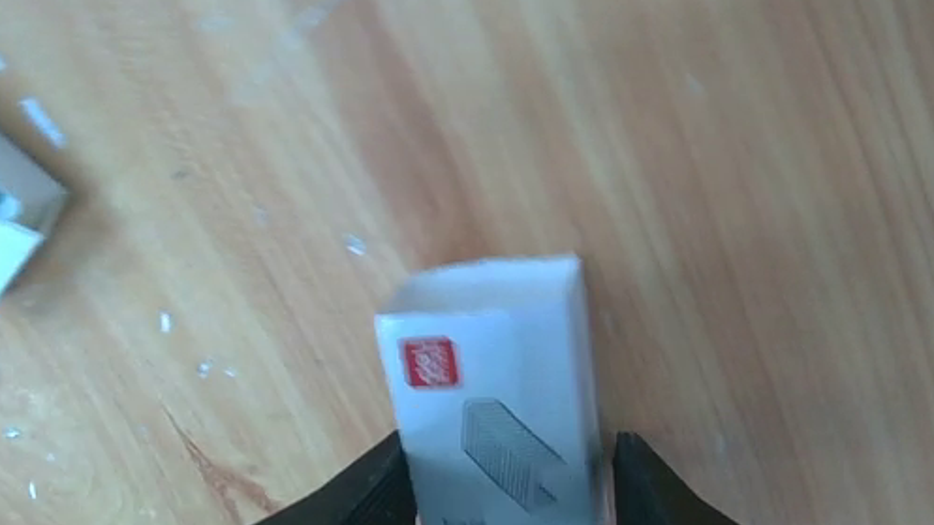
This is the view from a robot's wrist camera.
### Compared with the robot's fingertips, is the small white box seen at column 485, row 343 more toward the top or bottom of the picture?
top

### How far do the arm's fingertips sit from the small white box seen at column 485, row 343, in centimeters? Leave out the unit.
3

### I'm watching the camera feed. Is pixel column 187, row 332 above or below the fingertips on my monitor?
above

